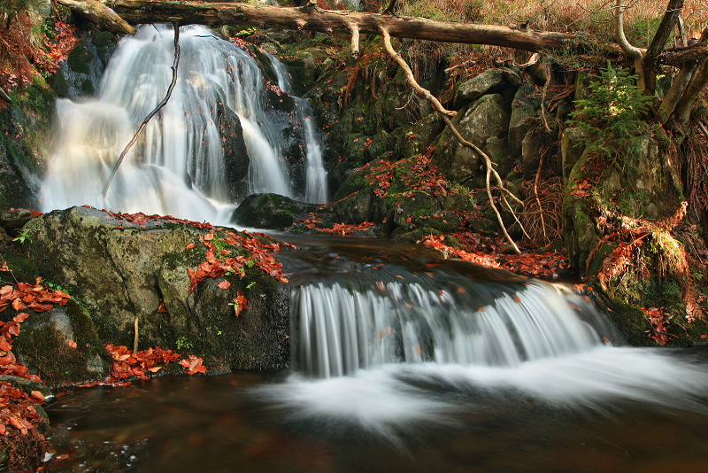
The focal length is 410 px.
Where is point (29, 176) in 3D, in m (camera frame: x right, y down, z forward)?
(-5.83, -1.07, 7.36)

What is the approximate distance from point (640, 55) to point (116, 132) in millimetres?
10233

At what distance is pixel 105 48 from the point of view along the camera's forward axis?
34.2 feet

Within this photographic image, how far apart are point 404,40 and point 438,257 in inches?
304

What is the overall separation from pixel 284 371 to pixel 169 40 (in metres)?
11.3

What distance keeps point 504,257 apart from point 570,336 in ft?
8.22

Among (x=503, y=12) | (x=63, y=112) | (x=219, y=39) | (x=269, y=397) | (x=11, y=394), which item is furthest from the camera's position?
(x=219, y=39)

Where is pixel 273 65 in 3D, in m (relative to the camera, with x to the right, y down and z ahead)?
(-2.65, -5.65, 13.57)

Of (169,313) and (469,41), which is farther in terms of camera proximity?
(469,41)

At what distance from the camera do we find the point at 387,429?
3.33 meters

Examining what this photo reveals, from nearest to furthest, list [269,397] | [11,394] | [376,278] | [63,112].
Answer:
[11,394] → [269,397] → [376,278] → [63,112]

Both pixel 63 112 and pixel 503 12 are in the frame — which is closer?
pixel 63 112

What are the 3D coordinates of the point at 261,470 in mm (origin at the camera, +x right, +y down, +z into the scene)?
(-608, 1540, 2693)

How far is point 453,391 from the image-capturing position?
4098mm

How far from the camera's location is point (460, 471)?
2775 mm

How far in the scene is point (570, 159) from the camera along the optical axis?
283 inches

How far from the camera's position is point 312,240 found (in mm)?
7516

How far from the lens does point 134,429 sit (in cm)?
310

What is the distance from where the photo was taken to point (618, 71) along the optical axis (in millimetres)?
6492

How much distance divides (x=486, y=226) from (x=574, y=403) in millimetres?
5074

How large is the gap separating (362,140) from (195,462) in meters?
9.88

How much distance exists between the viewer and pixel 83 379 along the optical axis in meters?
3.77

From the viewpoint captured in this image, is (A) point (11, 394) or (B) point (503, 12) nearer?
(A) point (11, 394)
